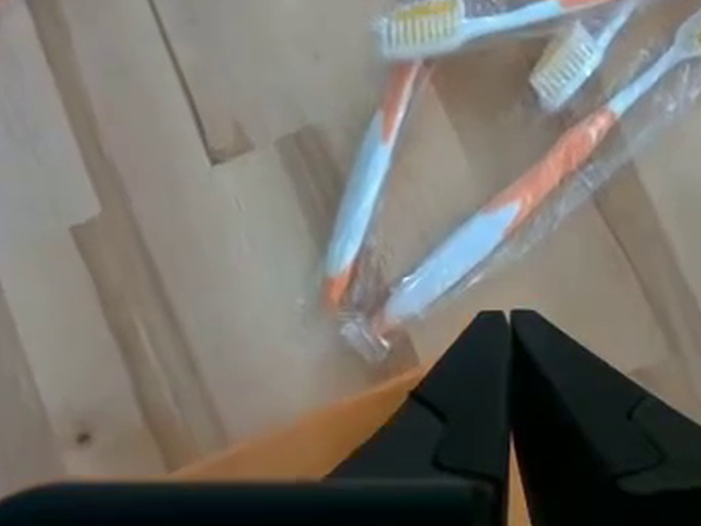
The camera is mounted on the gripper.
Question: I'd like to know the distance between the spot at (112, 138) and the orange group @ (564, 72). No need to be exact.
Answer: 168 millimetres

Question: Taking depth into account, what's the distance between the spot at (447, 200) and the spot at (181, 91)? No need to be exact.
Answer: 107 millimetres

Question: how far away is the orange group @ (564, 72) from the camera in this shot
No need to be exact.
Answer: 225 millimetres

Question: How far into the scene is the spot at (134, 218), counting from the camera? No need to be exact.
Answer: 261 millimetres

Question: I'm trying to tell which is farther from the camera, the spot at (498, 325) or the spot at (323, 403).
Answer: the spot at (323, 403)

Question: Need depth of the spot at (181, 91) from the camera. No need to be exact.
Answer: 260 millimetres

